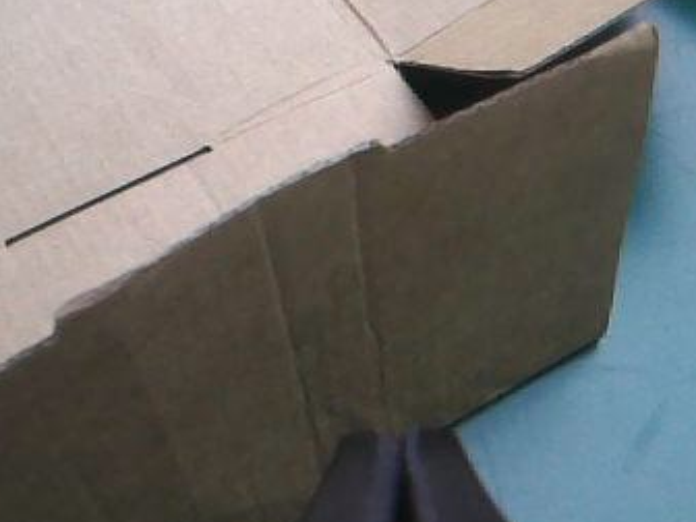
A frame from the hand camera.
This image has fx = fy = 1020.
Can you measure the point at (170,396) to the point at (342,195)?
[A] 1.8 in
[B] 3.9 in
A

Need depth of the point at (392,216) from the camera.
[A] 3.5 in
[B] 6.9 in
B

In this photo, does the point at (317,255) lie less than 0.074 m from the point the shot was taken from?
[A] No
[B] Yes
A

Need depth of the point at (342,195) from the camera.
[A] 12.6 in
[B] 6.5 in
B

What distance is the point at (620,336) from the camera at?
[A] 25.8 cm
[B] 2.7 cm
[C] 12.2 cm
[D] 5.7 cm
A

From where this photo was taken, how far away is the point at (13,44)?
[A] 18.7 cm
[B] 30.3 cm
B

